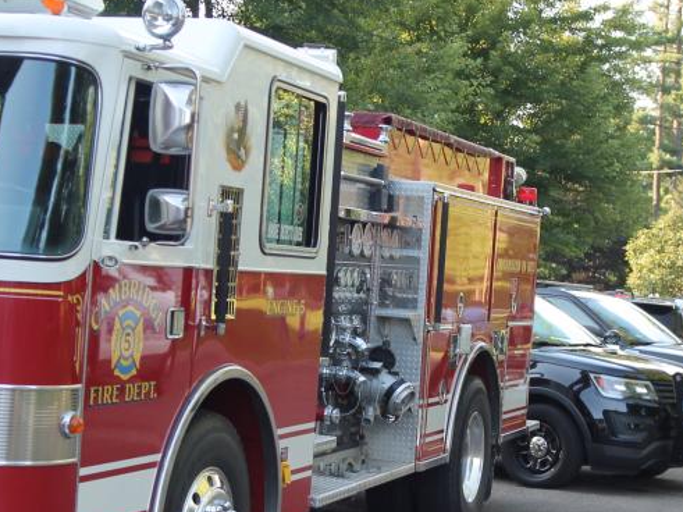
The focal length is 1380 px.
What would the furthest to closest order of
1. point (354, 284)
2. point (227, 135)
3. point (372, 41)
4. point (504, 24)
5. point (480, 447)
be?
point (504, 24) → point (372, 41) → point (480, 447) → point (354, 284) → point (227, 135)

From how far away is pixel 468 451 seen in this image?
9894mm

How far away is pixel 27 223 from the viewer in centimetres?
494

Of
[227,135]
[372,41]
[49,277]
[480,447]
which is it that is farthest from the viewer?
[372,41]

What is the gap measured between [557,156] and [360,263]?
54.2ft

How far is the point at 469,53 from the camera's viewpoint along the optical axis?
23842mm

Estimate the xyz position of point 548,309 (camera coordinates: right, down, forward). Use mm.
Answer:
(2058, 532, 13700)

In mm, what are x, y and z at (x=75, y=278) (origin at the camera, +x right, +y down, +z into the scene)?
(-951, 83, 4978)

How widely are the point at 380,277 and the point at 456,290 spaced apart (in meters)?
0.79

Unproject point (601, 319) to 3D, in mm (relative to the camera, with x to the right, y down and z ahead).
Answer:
(2685, 653, 14231)

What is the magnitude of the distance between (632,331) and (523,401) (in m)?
3.72

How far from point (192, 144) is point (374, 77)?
11.0 metres

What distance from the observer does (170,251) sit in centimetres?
565

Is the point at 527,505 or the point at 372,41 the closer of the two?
the point at 527,505

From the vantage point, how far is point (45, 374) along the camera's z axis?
484 centimetres

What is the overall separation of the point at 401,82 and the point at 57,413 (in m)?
12.3

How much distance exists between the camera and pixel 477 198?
377 inches

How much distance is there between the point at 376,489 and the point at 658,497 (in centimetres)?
396

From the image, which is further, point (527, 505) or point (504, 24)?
point (504, 24)

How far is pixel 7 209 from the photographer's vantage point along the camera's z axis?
4.96 meters

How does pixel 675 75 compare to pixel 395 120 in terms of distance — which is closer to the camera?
pixel 395 120

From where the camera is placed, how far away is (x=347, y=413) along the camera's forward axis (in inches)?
333

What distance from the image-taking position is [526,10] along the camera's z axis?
24.3m
